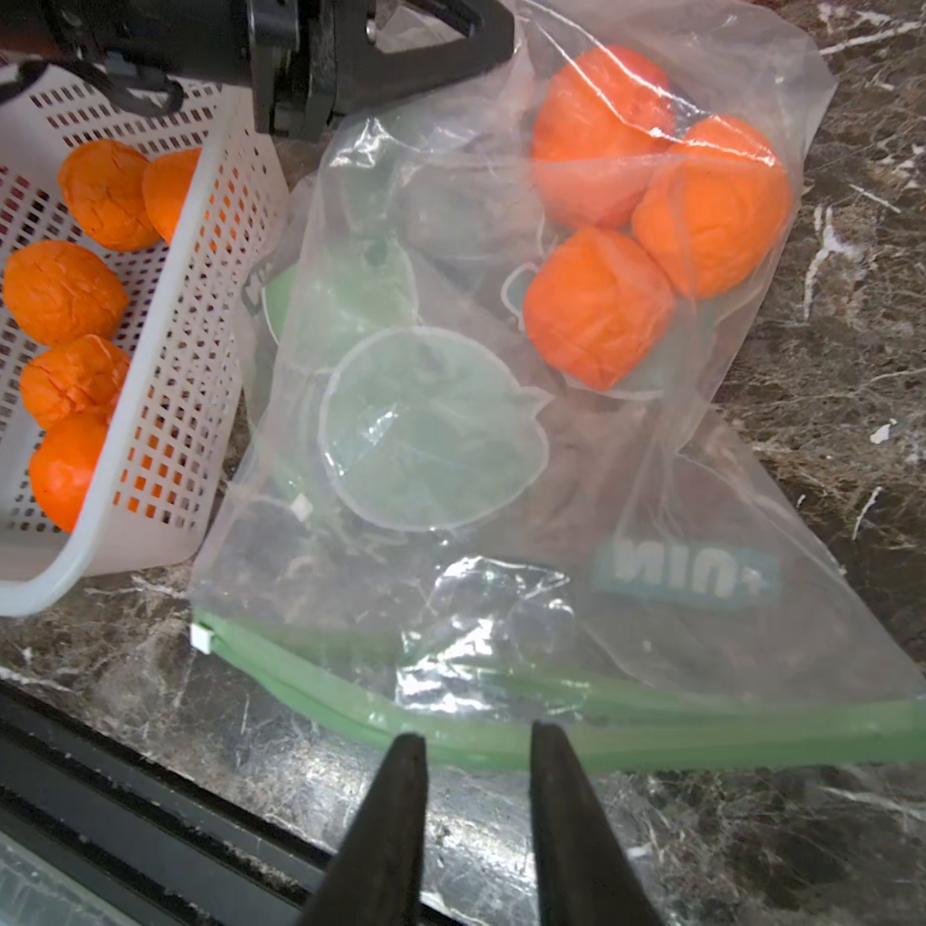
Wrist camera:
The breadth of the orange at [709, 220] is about 7 centimeters.
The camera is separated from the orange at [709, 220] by 21 centimeters.
